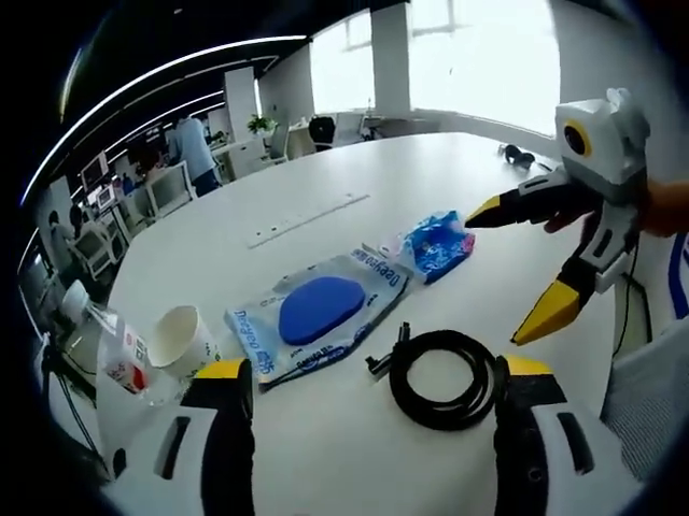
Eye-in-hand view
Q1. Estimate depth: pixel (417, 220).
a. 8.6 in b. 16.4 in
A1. b

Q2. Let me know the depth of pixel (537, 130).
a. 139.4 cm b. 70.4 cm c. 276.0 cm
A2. a

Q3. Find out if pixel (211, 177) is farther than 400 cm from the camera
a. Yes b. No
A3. b

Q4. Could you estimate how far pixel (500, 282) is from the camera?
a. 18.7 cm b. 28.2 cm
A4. b

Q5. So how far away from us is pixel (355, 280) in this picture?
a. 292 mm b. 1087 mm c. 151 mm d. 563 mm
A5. a

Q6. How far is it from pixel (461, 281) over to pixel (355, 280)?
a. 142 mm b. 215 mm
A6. a

